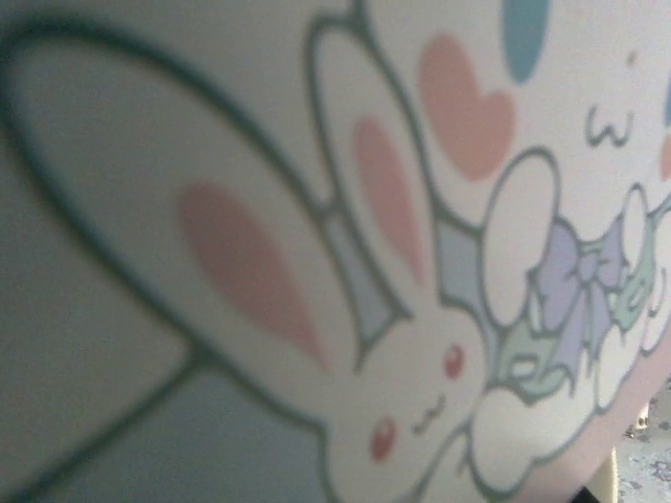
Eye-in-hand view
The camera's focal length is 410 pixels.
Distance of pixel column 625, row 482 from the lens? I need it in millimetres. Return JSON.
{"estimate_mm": 552}
